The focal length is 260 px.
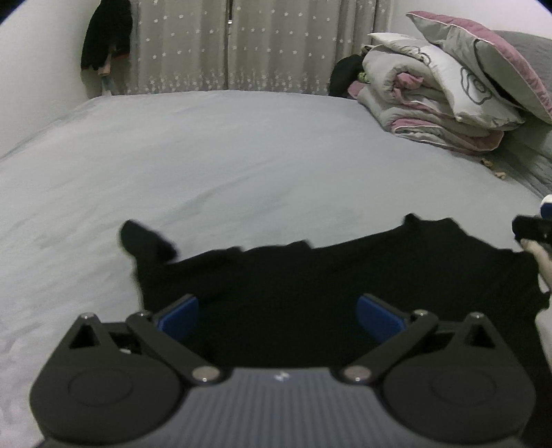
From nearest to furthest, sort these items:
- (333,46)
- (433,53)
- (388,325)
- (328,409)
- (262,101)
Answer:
(328,409)
(388,325)
(433,53)
(262,101)
(333,46)

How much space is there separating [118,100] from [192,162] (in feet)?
3.580

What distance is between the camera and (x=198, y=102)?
2.784 feet

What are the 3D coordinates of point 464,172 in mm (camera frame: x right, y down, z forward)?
(482, -171, 545)

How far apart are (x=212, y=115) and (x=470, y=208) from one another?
0.708 m

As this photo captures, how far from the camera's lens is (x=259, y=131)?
1.868ft

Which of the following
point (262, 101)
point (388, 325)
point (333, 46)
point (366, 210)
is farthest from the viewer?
point (333, 46)

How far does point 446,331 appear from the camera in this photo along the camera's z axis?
78 millimetres

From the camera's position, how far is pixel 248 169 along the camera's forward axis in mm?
401

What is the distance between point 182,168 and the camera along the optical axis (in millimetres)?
392

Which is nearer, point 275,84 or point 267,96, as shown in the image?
point 267,96

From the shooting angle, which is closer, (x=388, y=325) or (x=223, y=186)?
(x=388, y=325)

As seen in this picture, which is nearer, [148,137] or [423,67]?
[148,137]

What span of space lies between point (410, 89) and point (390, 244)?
2.264ft

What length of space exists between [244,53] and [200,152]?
6.310 feet

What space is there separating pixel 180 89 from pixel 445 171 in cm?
222.5

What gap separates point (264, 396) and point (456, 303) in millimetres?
245

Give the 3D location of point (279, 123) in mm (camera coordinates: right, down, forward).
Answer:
(-12, -300, 635)

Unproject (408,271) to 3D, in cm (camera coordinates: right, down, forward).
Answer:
(12.9, 3.7, 24.2)

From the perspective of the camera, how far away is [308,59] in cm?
181.7

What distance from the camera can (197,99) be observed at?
885 mm

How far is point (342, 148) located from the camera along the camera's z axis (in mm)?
527

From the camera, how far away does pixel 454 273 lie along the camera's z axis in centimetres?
24.6
